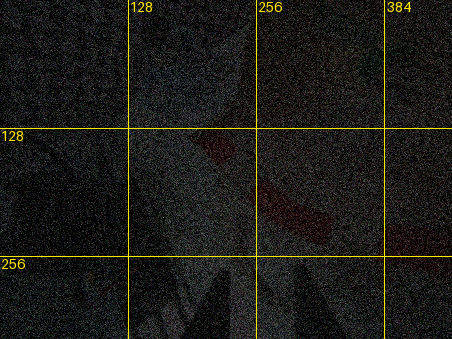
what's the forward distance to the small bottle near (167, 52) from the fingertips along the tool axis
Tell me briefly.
30 cm from the fingertips.
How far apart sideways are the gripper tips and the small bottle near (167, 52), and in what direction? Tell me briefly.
Something like 12 cm left.
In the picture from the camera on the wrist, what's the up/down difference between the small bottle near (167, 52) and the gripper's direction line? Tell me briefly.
You need 8 cm up.
